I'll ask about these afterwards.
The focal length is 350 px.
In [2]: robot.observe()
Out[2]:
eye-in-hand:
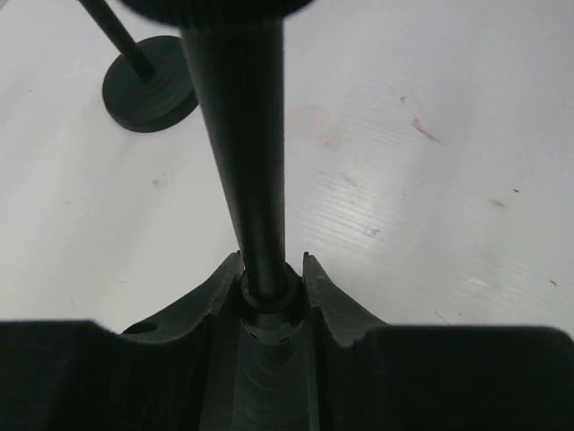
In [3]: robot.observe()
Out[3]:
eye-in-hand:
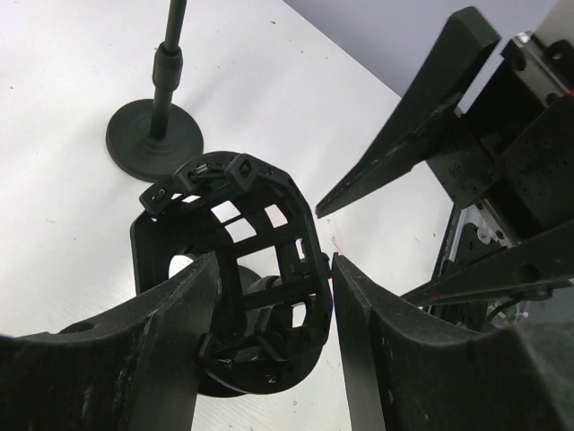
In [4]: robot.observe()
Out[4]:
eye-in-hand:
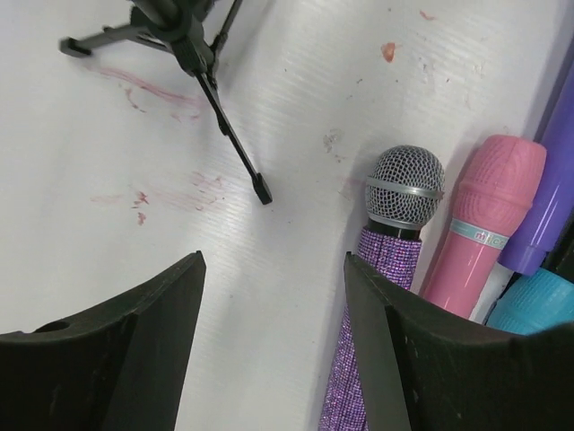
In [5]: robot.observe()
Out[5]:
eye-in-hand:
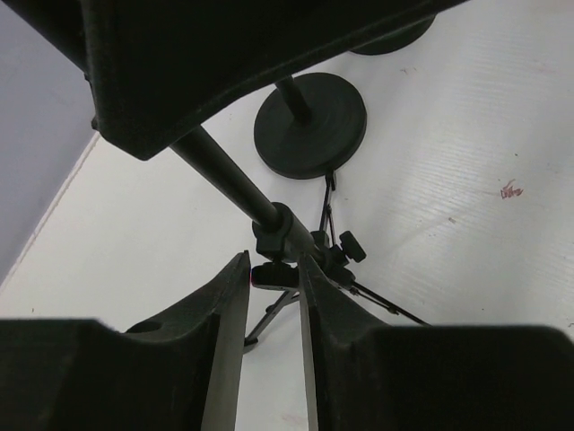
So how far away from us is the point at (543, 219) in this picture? The camera is 26.2 cm from the point at (543, 219).
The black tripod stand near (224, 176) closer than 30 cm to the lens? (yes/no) yes
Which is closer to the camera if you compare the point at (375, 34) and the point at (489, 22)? That would be the point at (375, 34).
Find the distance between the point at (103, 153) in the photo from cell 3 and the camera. Depth: 39.5 cm.
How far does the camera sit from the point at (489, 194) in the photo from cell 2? I'd say 26.8 cm.
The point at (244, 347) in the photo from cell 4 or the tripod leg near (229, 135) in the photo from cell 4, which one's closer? Pretty sure it's the tripod leg near (229, 135) in the photo from cell 4.
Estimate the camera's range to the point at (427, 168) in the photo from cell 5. It's roughly 30.5 cm from the lens.
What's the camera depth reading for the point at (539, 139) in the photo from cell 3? It's 14.0 cm away.
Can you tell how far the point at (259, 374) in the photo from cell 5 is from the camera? It's 29.5 cm away.
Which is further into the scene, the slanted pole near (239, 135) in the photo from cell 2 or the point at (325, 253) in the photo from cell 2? The point at (325, 253) in the photo from cell 2 is farther.
